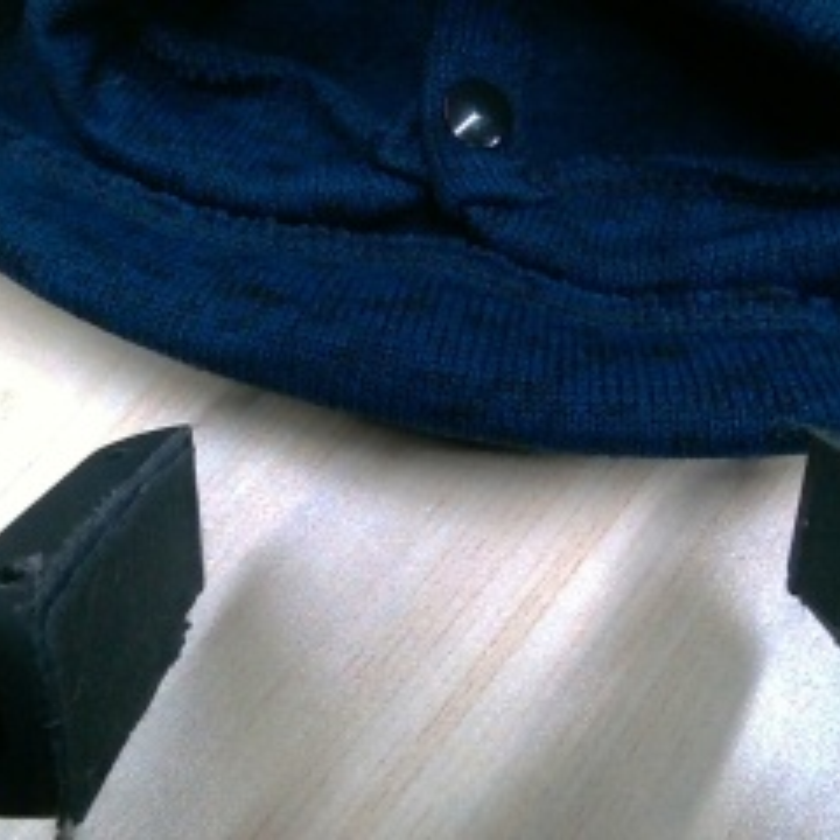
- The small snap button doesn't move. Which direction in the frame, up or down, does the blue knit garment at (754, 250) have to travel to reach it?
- Up.
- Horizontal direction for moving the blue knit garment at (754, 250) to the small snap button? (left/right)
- Left.
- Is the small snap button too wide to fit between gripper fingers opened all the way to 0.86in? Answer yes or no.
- No.
